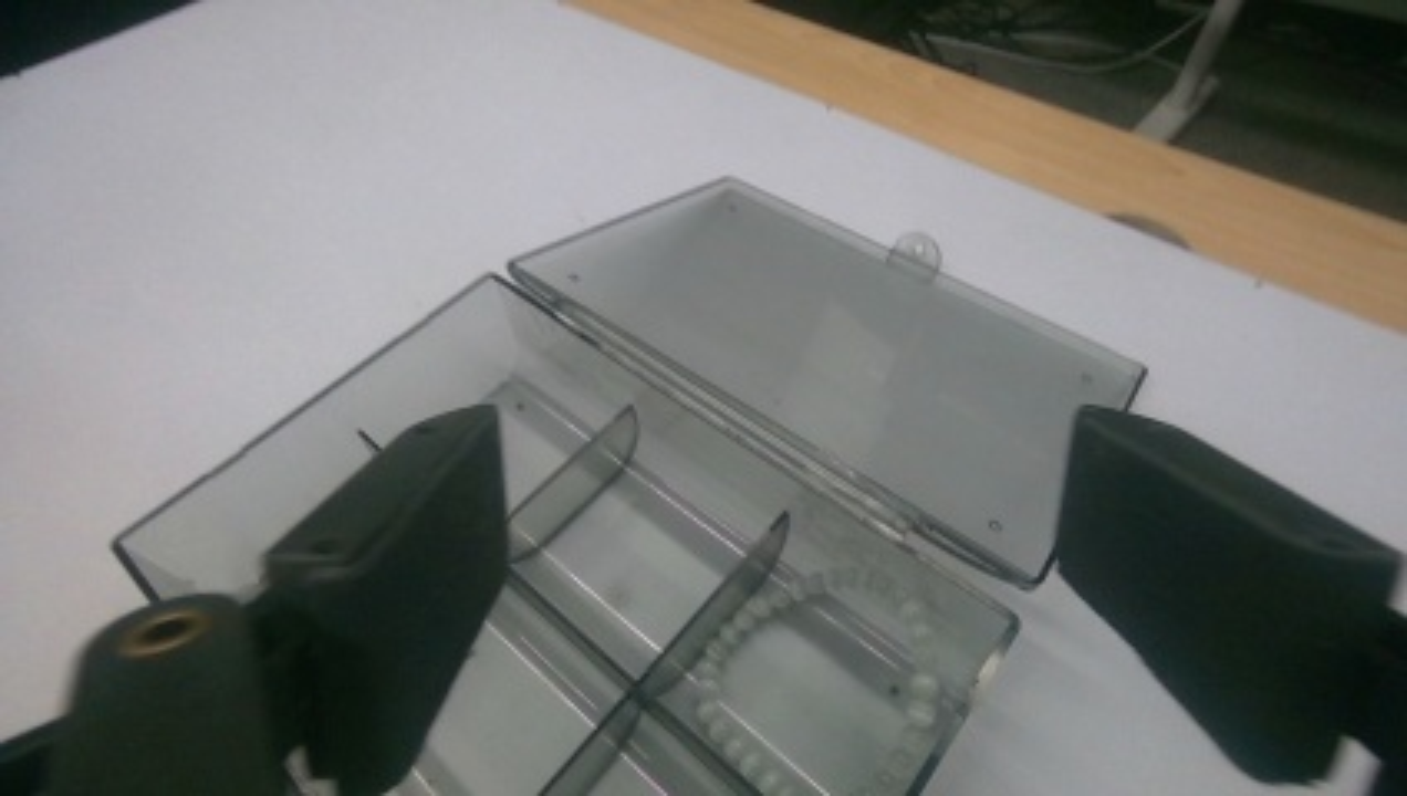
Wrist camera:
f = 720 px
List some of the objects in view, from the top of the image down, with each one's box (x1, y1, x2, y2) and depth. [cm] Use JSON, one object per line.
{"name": "clear plastic compartment box", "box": [116, 179, 1142, 796], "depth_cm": 19.0}
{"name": "white bead bracelet", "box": [694, 567, 942, 796], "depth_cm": 17.2}

